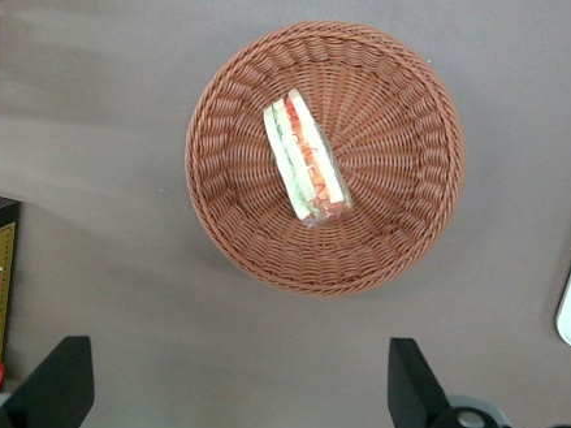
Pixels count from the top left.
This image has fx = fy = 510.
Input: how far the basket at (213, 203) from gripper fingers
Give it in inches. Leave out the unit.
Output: 16.1
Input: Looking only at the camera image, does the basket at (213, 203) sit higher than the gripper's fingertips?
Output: yes
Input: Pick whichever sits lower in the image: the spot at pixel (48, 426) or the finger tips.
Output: the spot at pixel (48, 426)
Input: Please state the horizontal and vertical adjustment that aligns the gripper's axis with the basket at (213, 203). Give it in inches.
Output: left 2.4 and down 1.4
